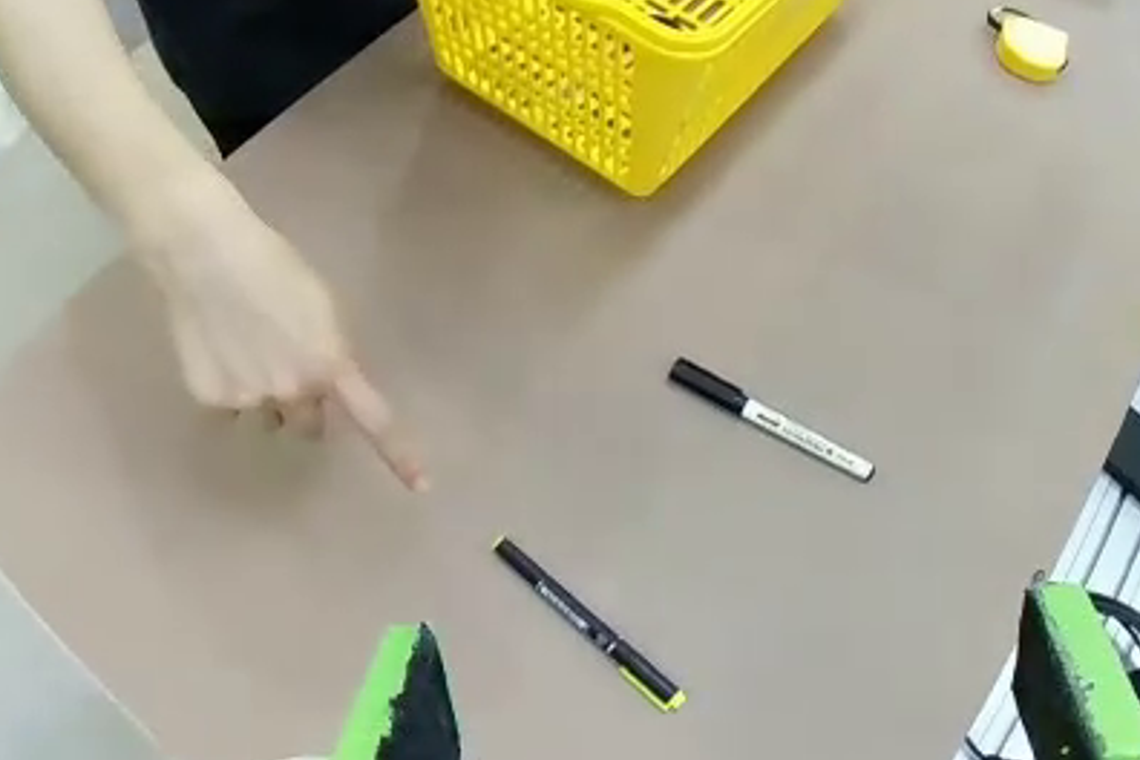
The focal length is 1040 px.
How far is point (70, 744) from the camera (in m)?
1.221
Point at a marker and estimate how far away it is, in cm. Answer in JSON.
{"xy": [686, 372], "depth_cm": 62.7}
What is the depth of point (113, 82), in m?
0.468
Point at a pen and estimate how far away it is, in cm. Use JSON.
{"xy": [565, 603], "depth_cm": 54.8}
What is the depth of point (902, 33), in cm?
82.0
